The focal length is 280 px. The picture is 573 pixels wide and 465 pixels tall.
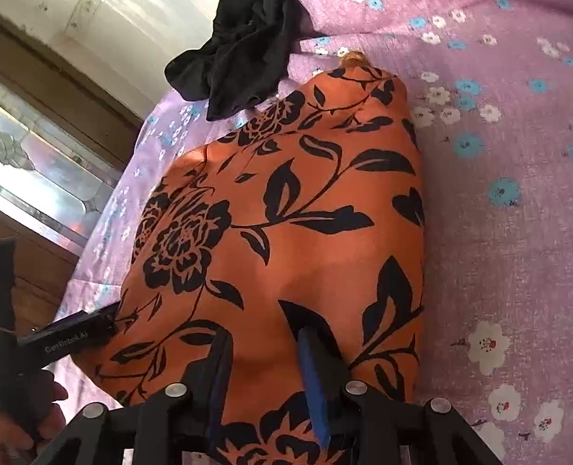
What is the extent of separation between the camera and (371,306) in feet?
0.336

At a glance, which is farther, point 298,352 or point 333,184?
point 333,184

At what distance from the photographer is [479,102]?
17.3 cm

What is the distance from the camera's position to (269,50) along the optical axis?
0.379 metres

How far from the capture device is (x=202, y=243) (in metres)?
0.166

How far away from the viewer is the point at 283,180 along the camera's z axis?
15.3 centimetres

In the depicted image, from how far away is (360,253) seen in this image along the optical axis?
4.55 inches

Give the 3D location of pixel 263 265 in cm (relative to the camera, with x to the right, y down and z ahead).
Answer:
(-1.1, 1.6, 13.3)

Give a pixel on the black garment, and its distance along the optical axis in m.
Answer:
(244, 40), 0.369 m

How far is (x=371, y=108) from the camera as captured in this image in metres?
0.169

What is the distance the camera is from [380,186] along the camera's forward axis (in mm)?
127

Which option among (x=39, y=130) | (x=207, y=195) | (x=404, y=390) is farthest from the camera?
(x=39, y=130)

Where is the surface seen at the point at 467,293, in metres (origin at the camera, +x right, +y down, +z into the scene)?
(0.094, 0.028, 0.121)

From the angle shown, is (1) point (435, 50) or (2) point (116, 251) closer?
(1) point (435, 50)

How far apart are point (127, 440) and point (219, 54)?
47.5 cm

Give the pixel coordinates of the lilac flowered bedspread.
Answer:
(510, 168)

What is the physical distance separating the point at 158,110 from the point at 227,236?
0.654 metres

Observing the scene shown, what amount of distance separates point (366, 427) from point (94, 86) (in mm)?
1235

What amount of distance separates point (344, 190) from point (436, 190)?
0.238 feet
